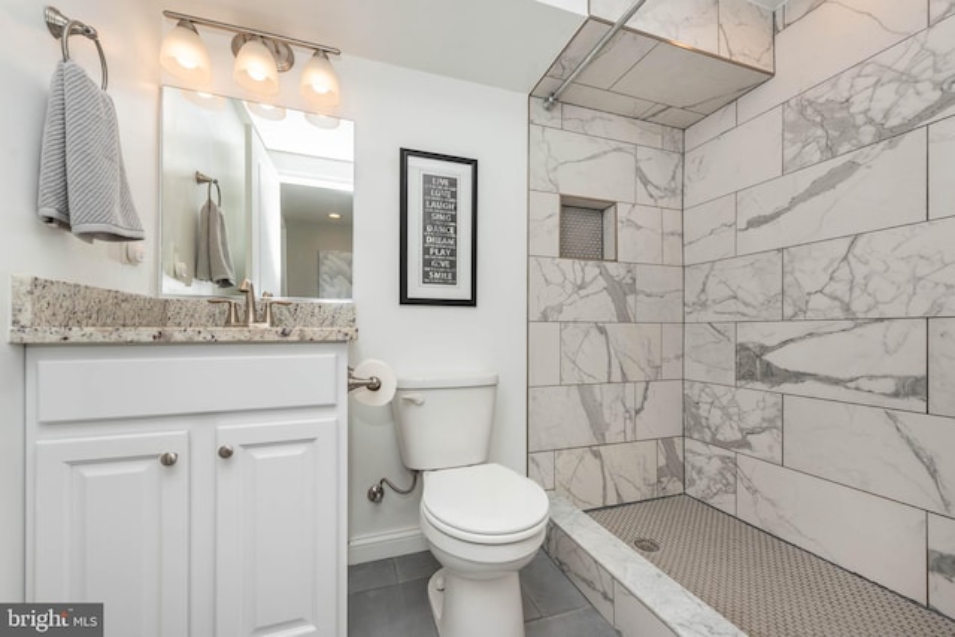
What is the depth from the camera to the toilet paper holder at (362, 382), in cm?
130.6
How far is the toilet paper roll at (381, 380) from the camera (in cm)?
132.6
